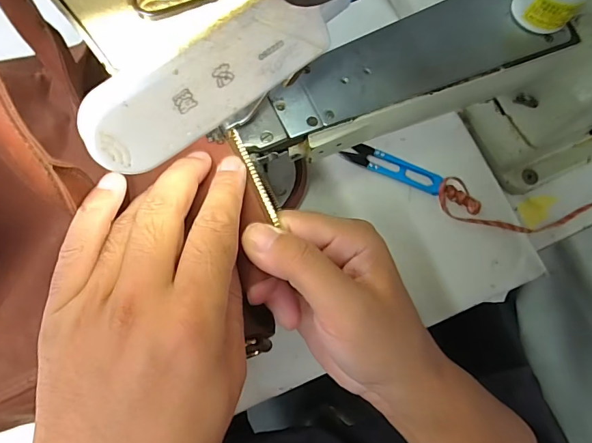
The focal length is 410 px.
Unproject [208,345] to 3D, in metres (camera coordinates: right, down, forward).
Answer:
(-0.033, 0.047, 0.158)

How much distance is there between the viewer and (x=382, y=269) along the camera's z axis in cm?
21.4

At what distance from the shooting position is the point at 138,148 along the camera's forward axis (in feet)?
0.376

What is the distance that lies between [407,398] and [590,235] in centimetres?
48.8

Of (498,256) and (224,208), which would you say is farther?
(498,256)

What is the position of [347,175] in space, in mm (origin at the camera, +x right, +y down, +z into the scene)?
(47, -42, 371)

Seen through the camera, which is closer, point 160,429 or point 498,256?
point 160,429

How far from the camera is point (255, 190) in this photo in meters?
0.218

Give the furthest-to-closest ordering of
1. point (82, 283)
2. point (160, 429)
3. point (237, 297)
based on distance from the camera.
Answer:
point (237, 297) > point (82, 283) > point (160, 429)

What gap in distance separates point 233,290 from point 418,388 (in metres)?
0.110

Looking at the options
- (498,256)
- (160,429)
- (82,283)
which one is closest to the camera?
(160,429)

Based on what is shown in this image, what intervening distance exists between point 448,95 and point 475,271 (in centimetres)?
16.3

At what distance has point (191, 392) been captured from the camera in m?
0.153

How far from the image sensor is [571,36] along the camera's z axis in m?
0.252

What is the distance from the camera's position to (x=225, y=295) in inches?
6.79

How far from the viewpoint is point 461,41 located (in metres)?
0.251

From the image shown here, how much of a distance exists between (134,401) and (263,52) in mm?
127

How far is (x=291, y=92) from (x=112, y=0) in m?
0.147

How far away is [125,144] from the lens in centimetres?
11.2

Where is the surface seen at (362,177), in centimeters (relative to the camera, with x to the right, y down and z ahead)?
(6.1, -4.0, 37.1)

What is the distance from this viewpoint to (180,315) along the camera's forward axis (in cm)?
15.6

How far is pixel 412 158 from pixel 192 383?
29.4 cm

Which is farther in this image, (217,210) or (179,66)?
(217,210)
